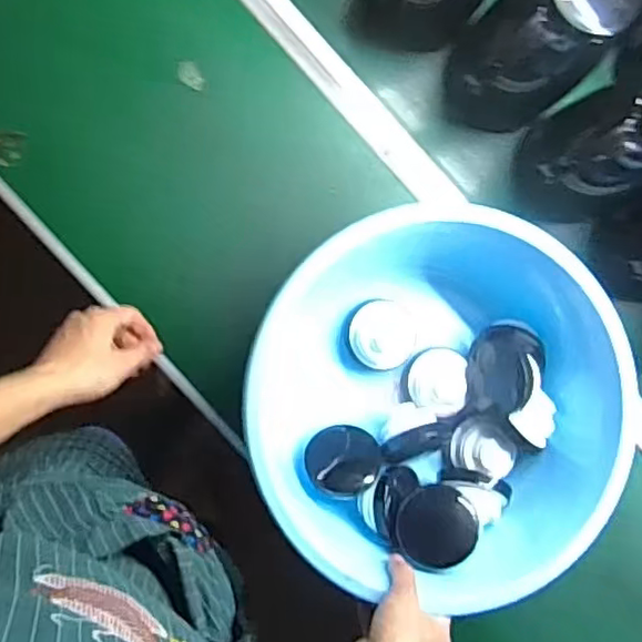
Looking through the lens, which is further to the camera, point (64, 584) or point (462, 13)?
point (462, 13)

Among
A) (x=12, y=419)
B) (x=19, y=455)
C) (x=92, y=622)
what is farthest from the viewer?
(x=19, y=455)

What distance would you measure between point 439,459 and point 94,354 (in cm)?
38.7

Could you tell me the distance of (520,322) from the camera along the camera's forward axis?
736 millimetres

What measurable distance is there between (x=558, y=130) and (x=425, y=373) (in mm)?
308

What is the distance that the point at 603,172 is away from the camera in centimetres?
69.5

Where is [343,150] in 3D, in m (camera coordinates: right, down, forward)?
(0.025, -0.191, 0.751)

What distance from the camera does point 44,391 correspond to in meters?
0.55

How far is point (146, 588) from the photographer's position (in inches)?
21.50

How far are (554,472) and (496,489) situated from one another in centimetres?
7.8

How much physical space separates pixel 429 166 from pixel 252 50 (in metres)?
0.24

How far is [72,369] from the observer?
568 mm

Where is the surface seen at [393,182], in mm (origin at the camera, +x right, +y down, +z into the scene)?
(79, -153, 743)

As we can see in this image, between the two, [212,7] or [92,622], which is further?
[212,7]

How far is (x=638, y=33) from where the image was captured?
0.73 meters

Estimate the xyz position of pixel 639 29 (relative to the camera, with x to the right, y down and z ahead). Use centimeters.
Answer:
(34.5, -31.6, 72.7)

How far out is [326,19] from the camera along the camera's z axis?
75.4 cm

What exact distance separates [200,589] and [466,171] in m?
0.54

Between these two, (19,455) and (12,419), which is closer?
(12,419)

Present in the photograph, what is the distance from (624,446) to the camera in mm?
664

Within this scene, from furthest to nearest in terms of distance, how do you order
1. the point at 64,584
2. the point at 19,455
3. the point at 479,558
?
1. the point at 479,558
2. the point at 19,455
3. the point at 64,584

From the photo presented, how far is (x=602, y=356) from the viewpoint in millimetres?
677

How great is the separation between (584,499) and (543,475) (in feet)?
0.16
